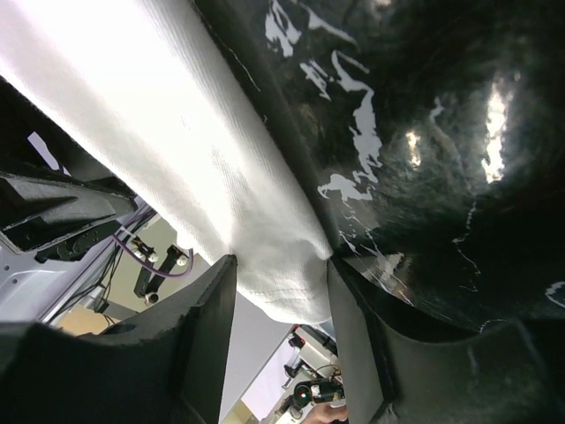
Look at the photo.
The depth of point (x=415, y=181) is 2.5 inches.
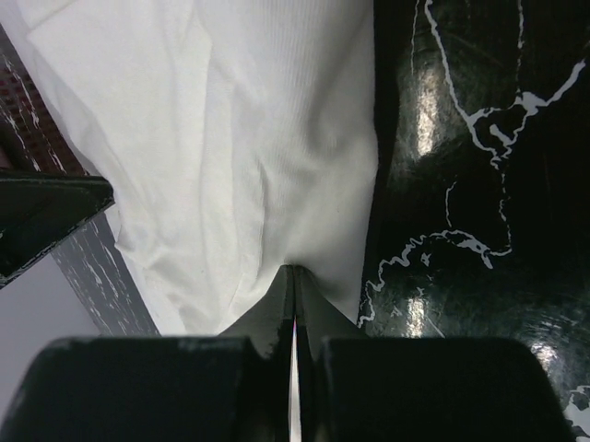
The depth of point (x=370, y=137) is 3.9 inches.
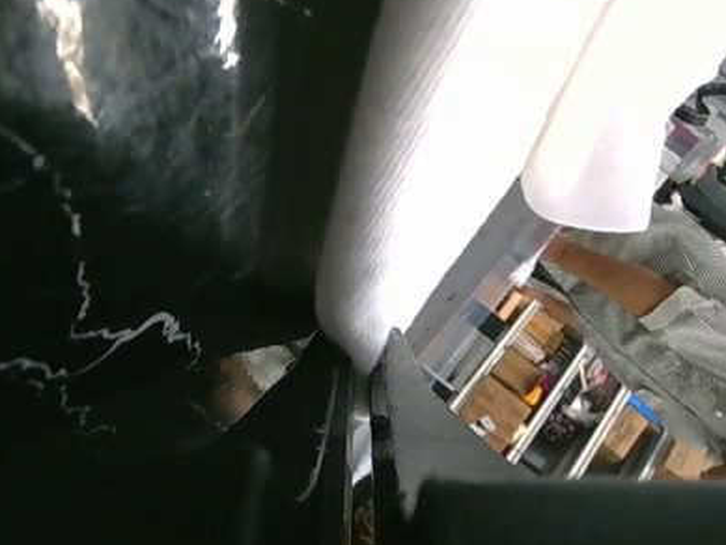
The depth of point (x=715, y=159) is 53.5 inches.
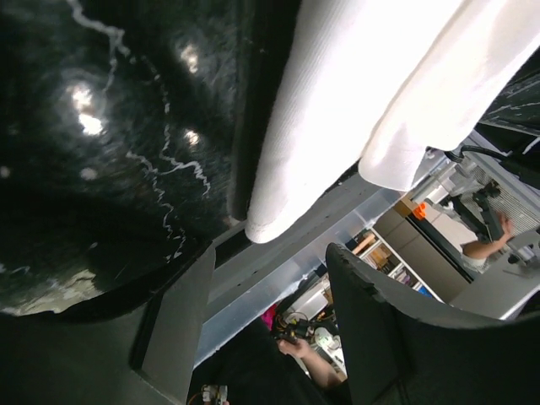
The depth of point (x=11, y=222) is 2.6 inches.
